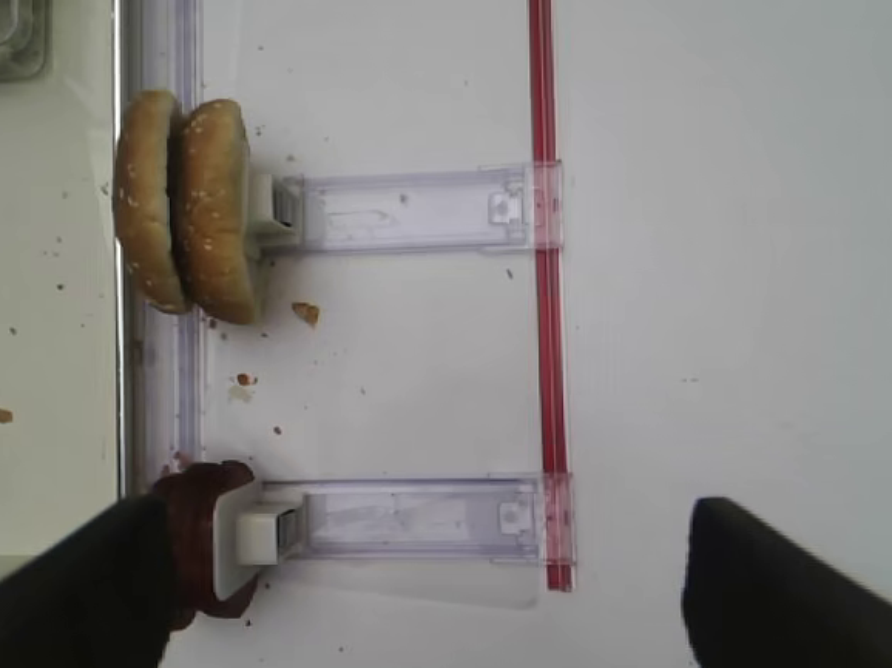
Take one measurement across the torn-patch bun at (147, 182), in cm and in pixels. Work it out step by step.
Actual span ~ 7.5 cm
Opposite edges: (144, 92), (153, 304)
Span in the image = sqrt((153 - 144)**2 + (304 - 92)**2) = 212 px
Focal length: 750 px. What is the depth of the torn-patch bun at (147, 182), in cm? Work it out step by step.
Distance from the camera = focal length * actual span / span in the image = 750 * 7.5 / 212 = 26.5 cm
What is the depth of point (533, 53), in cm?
33.8
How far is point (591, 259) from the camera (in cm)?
33.1
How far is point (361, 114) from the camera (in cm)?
34.3
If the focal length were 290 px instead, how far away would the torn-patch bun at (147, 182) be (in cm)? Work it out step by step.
Distance from the camera = focal length * actual span / span in the image = 290 * 7.5 / 212 = 10.3 cm
